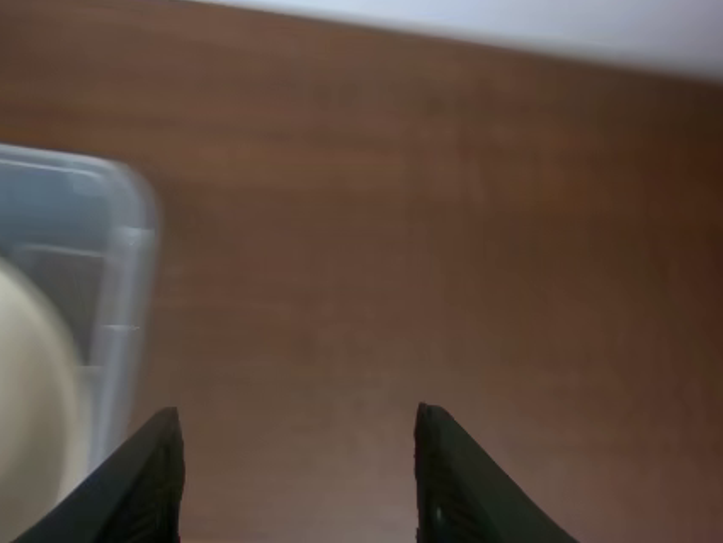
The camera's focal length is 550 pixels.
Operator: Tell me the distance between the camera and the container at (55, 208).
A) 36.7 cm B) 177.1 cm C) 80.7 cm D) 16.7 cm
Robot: A
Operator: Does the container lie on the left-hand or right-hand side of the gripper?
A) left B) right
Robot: A
